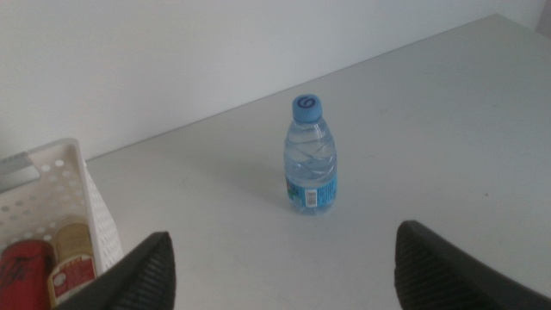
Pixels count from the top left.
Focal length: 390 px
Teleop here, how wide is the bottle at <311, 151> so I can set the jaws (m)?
0.06
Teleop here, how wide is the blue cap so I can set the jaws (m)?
0.03
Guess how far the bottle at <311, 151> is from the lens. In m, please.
0.44
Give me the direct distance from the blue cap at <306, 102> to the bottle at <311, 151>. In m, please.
0.06
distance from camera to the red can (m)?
0.42
